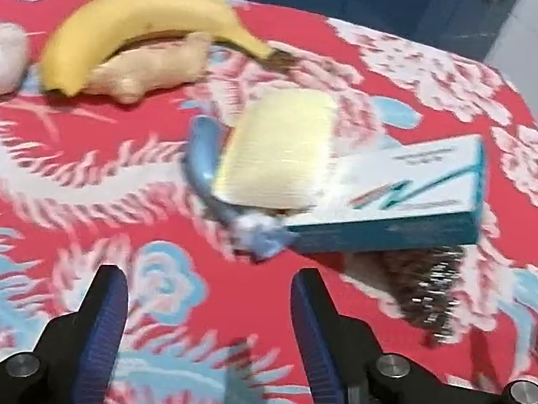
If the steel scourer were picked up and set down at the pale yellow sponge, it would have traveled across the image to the left.
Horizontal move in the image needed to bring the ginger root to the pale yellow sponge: right.
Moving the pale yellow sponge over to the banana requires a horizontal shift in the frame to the left.
